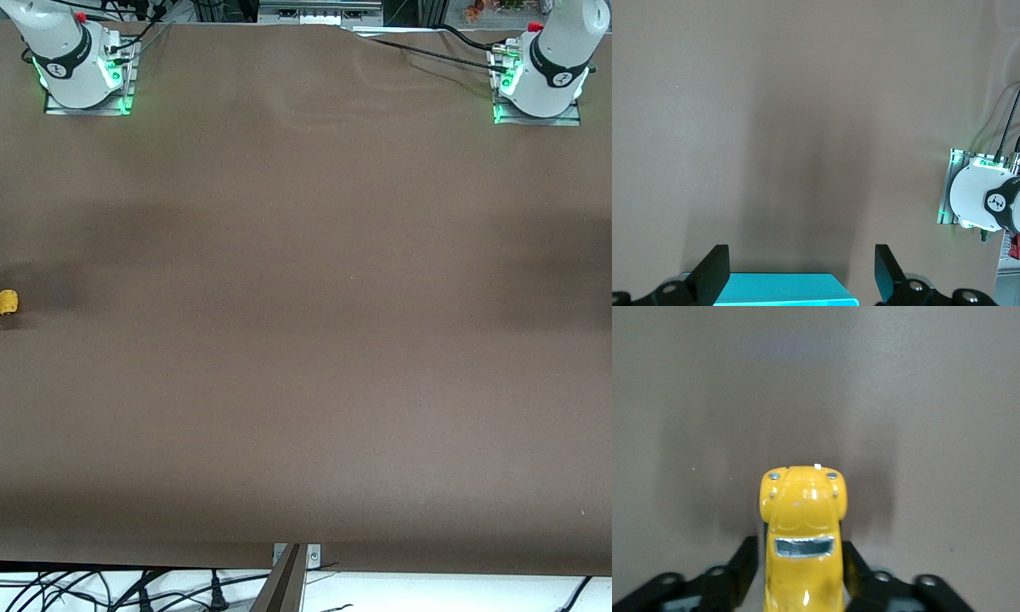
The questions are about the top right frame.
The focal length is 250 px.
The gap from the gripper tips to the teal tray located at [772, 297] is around 312 mm.
